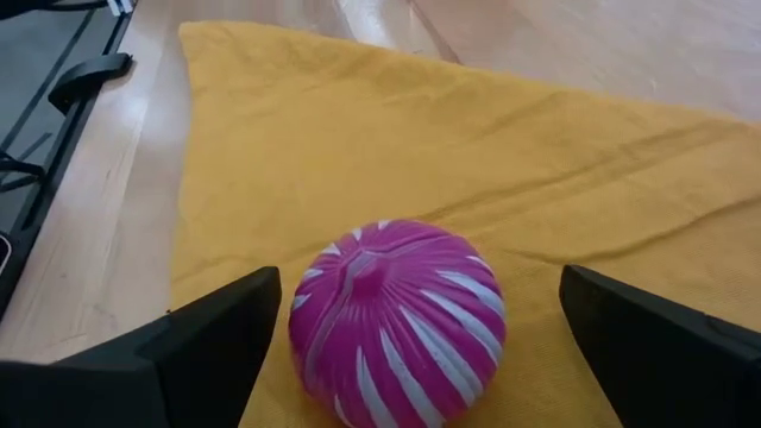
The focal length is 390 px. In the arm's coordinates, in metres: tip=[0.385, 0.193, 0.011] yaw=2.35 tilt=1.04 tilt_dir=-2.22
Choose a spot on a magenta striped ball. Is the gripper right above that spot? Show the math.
Magenta striped ball: pixel (398, 321)
Going straight down, the gripper lands at: (418, 281)
Gap right in the picture ≈ -0.003 m
Gap up in the picture ≈ -0.018 m
Picture right, in the arm's axes = (cos(yaw), sin(yaw)) = (cos(2.35), sin(2.35)) = (-0.703, 0.711)
Picture up, in the arm's axes = (-sin(yaw), cos(yaw)) = (-0.711, -0.703)
Move = gap right * picture right + gap up * picture up = -0.003 * (-0.703, 0.711) + (-0.018) * (-0.711, -0.703) = (0.015, 0.011) m
Goal = tip + move = (0.385, 0.193) + (0.015, 0.011) = (0.400, 0.204) m
Distance to move = sqrt(0.015^2 + 0.011^2) = 0.019 m
Lined up (within 0.02 m)? 0.019 < 0.02, so yes
